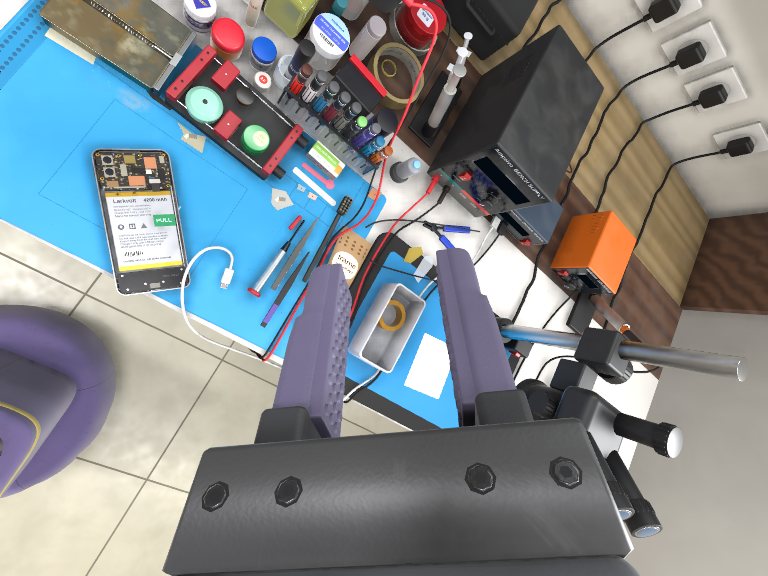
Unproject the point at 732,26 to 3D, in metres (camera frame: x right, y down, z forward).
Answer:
(0.633, -0.475, 0.700)

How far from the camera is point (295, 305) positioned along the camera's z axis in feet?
1.750

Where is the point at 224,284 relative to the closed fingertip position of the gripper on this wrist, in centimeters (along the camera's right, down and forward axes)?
(-20.4, 0.0, 35.8)

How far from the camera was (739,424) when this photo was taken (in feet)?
4.048

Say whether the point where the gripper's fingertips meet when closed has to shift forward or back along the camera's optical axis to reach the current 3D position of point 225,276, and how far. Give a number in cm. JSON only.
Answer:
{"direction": "forward", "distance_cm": 35.7}

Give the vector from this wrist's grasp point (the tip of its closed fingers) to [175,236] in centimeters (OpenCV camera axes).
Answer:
(-25.0, -5.7, 32.8)

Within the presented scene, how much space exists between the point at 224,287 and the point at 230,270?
0.023m

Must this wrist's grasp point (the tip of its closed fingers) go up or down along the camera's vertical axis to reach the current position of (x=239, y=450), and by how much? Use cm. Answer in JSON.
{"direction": "down", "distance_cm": 3.4}

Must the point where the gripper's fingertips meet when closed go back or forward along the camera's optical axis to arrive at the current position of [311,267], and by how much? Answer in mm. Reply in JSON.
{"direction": "forward", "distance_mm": 410}

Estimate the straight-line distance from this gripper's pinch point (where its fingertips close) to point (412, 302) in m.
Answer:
0.474

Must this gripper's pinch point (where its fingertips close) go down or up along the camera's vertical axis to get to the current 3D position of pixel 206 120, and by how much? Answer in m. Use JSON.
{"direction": "up", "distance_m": 0.194}

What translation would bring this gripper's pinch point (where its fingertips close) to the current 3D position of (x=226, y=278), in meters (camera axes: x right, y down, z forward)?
(-0.202, -0.008, 0.357)

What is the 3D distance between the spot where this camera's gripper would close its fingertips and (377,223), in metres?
0.476

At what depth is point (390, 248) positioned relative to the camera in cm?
59.5

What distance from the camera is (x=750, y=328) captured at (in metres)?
1.347

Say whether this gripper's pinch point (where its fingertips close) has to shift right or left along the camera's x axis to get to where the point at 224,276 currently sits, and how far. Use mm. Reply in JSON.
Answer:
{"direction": "left", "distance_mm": 204}

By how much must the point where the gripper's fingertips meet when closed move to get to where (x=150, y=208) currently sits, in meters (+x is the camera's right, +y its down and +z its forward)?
(-0.273, -0.088, 0.316)

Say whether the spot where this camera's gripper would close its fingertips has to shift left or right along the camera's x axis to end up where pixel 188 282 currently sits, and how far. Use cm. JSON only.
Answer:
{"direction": "left", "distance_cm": 24.0}
